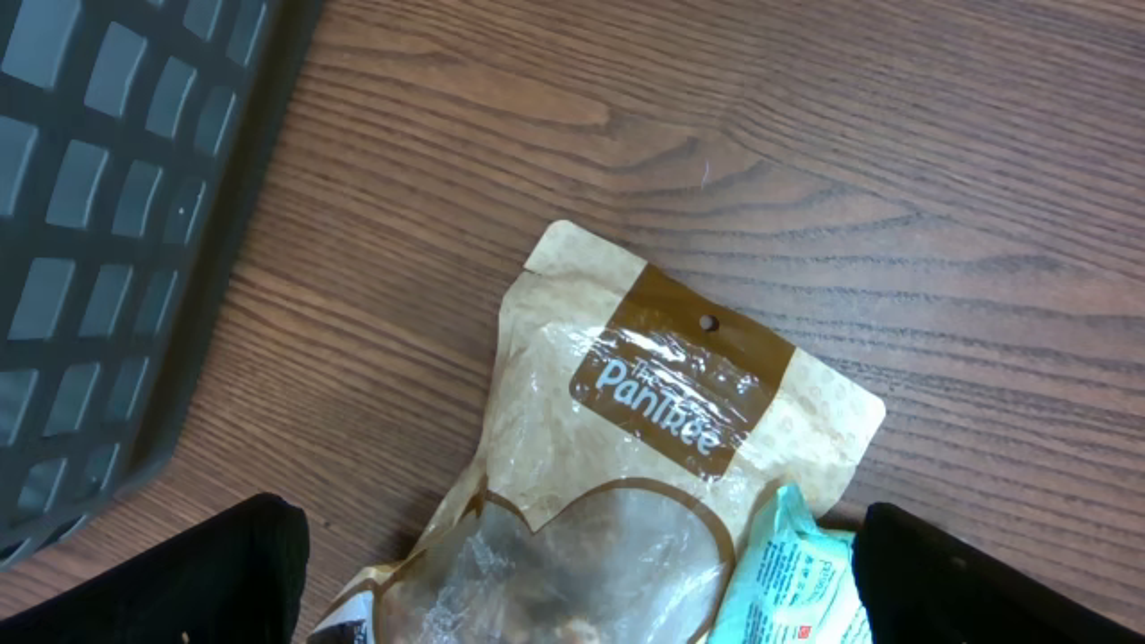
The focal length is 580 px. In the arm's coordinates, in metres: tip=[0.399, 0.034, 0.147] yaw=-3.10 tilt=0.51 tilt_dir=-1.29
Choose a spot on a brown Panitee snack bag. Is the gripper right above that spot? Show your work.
Brown Panitee snack bag: pixel (662, 412)
Spot straight below the gripper: (615, 425)
Offset right in the picture ≈ 0.018 m
Offset up in the picture ≈ 0.005 m
Picture right, in the arm's axes = (cos(yaw), sin(yaw)) = (cos(-3.10), sin(-3.10)) = (-0.999, -0.042)
Picture up, in the arm's axes = (-sin(yaw), cos(yaw)) = (0.042, -0.999)
Move = offset right * picture right + offset up * picture up = 0.018 * (-0.999, -0.042) + 0.005 * (0.042, -0.999) = (-0.018, -0.006) m
Goal = tip + move = (0.399, 0.034) + (-0.018, -0.006) = (0.381, 0.028) m
Length of the move = sqrt((-0.018)^2 + (-0.006)^2) = 0.019 m
Lined up (within 0.02 m)? 0.019 < 0.02, so yes
